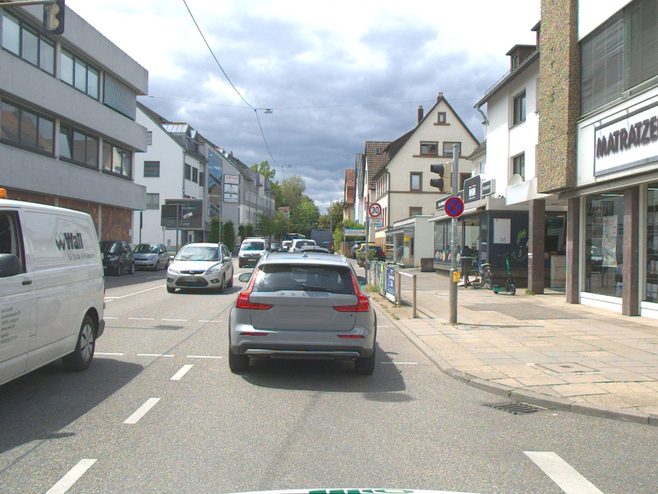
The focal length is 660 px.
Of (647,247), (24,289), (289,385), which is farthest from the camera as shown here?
(647,247)

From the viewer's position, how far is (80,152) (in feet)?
113

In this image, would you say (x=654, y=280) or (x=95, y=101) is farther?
(x=95, y=101)

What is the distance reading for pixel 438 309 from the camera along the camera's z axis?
1623 centimetres

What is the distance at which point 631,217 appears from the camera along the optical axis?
14650mm

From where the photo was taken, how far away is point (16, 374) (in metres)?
6.17

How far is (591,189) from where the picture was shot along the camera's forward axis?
16192 millimetres

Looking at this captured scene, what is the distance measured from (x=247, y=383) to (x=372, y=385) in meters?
1.46

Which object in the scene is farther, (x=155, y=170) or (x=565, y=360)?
(x=155, y=170)

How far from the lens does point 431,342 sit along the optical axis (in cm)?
1100

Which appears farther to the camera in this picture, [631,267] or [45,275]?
[631,267]

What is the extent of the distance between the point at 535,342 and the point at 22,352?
7.73m

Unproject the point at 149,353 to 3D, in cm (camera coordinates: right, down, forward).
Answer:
(-258, 146, 955)

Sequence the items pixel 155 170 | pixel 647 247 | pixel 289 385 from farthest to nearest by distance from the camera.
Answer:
pixel 155 170, pixel 647 247, pixel 289 385

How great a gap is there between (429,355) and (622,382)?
317 centimetres

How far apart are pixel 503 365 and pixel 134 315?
8.25m

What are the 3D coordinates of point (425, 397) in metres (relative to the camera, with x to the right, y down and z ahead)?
(1.06, 1.57, 7.32)

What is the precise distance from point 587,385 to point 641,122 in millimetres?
8109

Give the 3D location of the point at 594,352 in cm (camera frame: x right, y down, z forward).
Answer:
(393, 148, 984)

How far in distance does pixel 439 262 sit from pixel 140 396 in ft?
92.0

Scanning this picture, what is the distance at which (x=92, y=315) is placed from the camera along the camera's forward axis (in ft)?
27.0

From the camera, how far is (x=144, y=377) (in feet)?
25.6

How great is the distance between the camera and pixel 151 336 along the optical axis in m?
11.3
